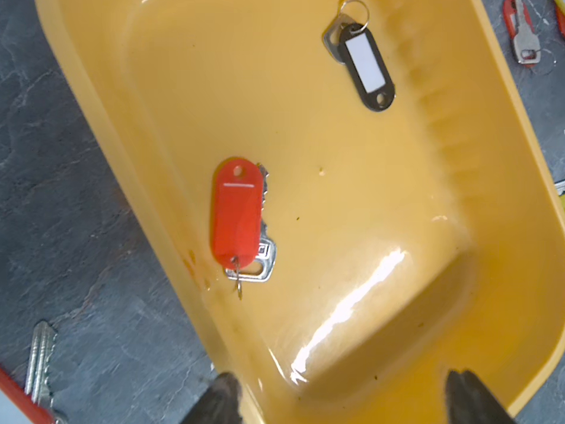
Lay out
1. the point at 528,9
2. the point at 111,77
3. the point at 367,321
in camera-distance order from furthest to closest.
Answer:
the point at 528,9 → the point at 367,321 → the point at 111,77

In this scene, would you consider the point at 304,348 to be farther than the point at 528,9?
No

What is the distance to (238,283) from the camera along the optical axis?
0.200 m

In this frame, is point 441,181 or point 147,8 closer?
point 147,8

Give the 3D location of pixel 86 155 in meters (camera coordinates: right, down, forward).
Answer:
(-0.083, -0.025, 0.187)

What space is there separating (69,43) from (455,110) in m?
0.176

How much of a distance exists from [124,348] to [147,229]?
0.083m

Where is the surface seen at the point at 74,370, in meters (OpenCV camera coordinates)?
(-0.084, 0.060, 0.190)

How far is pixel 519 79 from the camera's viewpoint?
25.0cm

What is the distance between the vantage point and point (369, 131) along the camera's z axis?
219mm

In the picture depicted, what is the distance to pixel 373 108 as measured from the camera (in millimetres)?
216

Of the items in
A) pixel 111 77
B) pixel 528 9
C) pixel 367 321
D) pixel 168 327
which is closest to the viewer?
pixel 111 77

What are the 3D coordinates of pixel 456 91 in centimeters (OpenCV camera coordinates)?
(9.4, -6.0, 19.6)

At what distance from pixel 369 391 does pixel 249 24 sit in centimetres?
19.2

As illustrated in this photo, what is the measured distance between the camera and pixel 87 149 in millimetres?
187

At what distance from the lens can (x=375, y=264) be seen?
0.222 meters

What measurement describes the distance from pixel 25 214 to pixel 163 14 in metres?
0.100

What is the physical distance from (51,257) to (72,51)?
93mm

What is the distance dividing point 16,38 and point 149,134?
0.208ft

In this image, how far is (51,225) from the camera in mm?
186

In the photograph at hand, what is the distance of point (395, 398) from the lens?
0.214 m

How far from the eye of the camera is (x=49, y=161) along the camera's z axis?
185mm

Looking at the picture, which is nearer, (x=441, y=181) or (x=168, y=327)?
(x=168, y=327)
